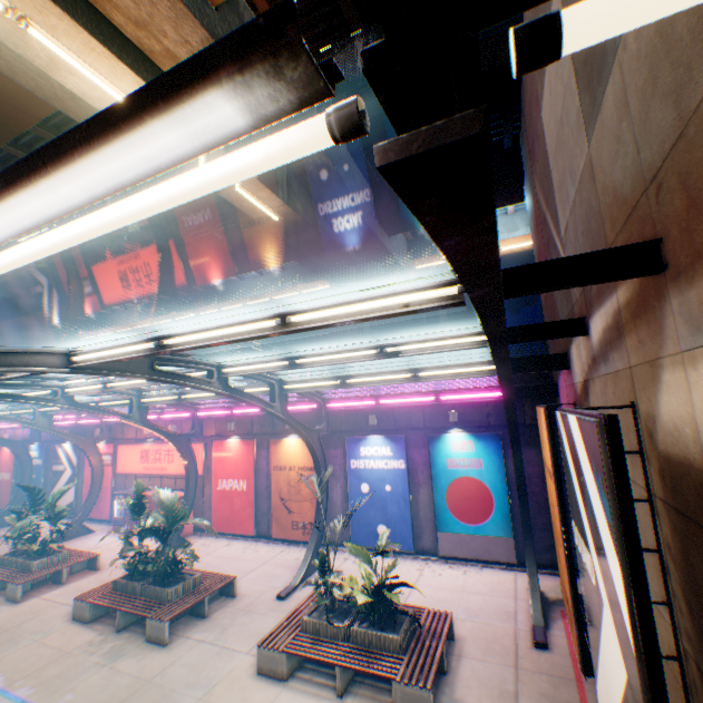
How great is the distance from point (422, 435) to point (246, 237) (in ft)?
42.5

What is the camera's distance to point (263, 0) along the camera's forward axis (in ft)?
27.1

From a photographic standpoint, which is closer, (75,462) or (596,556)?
(596,556)

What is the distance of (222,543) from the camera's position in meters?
16.5

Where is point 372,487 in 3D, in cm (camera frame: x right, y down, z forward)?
(87, 553, 1454)

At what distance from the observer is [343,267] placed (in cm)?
1703

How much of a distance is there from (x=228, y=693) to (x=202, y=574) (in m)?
4.97

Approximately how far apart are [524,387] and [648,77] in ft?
33.6

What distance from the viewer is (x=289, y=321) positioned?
182 inches

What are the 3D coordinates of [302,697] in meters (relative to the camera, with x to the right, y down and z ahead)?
(-0.99, 7.01, 7.26)

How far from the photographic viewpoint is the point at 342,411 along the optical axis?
15.6 meters

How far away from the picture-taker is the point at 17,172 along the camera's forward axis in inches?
48.3

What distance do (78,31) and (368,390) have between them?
12.9 meters

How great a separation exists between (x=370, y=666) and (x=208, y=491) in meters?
13.4

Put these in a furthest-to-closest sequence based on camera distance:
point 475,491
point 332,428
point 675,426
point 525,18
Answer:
1. point 332,428
2. point 475,491
3. point 525,18
4. point 675,426

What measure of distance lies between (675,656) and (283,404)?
411 inches

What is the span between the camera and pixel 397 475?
1419 cm

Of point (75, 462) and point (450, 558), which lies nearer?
point (450, 558)

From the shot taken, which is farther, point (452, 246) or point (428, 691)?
point (428, 691)

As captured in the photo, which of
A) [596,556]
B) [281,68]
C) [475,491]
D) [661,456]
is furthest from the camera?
[475,491]

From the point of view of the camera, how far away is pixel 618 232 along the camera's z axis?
409 centimetres

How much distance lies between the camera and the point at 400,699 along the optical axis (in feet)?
22.1

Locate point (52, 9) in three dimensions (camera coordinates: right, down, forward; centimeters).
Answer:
(-488, -559, 581)
